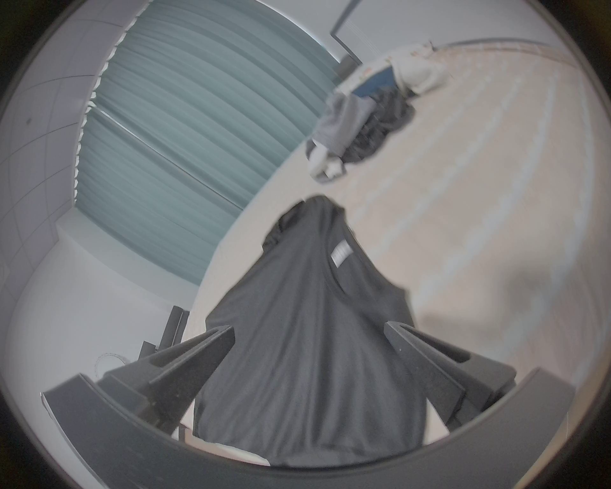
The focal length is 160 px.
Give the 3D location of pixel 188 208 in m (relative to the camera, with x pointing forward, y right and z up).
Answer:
(1.609, -1.311, 0.411)

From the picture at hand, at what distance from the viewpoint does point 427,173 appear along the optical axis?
6.94 inches

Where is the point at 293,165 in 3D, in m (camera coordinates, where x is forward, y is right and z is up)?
(0.824, -0.060, 0.418)

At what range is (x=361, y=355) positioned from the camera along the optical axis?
13.0cm

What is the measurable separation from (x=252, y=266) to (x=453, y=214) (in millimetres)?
434

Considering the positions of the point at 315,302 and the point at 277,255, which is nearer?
the point at 315,302

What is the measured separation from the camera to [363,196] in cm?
25.5

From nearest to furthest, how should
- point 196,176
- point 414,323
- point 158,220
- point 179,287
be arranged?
point 414,323 → point 196,176 → point 158,220 → point 179,287

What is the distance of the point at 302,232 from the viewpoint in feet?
1.051

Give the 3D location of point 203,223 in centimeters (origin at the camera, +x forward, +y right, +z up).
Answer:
(175.2, -119.8, 25.2)

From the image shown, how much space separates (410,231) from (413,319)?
9.3 centimetres

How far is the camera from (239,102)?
3.570 feet

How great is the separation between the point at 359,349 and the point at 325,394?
0.059 metres

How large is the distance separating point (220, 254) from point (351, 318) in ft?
3.732

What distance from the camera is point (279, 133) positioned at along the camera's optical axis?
1.310 meters

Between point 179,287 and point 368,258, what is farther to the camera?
point 179,287

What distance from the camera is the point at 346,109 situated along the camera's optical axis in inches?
10.46

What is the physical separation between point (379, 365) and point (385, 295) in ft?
0.209

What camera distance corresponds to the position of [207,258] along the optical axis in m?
2.076

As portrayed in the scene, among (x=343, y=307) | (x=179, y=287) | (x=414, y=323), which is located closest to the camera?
(x=414, y=323)

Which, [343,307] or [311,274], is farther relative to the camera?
[311,274]

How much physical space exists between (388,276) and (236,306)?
0.373 meters

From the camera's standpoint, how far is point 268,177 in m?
1.553
